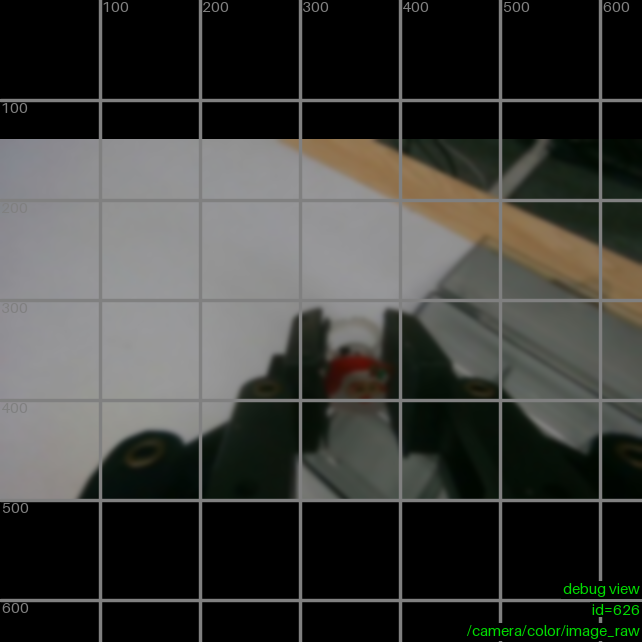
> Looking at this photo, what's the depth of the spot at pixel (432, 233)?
283 mm
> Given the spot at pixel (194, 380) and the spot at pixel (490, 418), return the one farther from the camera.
the spot at pixel (194, 380)
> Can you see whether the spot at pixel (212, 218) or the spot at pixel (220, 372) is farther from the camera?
the spot at pixel (212, 218)
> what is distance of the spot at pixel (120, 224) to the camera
280 mm
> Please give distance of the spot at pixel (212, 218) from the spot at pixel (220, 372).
145 mm
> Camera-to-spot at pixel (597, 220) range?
1142 mm
